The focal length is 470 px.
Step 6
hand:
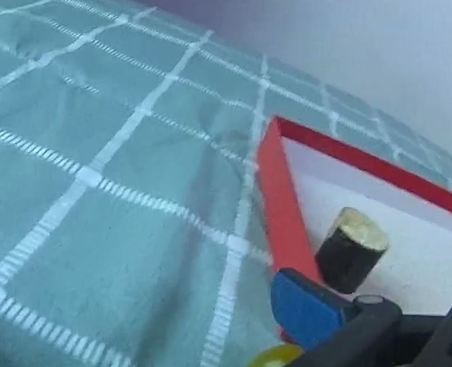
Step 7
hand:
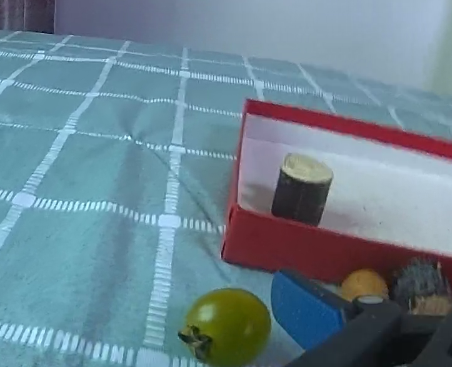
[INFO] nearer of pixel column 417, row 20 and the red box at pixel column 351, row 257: red box at pixel column 351, row 257
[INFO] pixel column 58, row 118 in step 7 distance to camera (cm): 37
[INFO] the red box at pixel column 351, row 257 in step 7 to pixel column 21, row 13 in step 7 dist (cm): 122
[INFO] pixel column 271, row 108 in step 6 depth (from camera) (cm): 47
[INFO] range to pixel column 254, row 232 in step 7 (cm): 23
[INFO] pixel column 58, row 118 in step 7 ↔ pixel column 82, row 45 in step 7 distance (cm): 30
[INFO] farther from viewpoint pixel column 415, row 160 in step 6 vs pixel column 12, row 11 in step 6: pixel column 415, row 160 in step 6
